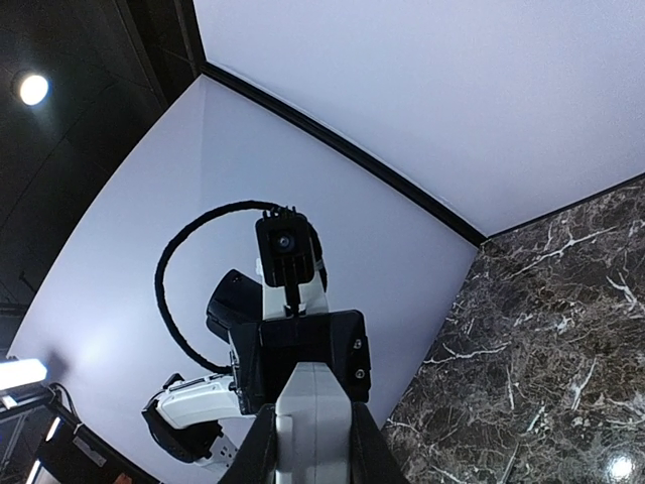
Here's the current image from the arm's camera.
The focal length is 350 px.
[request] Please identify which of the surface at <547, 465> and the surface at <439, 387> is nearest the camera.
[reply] The surface at <547, 465>.
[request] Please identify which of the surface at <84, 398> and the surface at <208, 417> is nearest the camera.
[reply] The surface at <208, 417>.
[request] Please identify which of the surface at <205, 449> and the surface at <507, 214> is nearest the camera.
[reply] The surface at <205, 449>.
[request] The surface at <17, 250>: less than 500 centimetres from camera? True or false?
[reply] True.
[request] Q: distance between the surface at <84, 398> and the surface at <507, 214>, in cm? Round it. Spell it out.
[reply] One hundred fifteen centimetres.
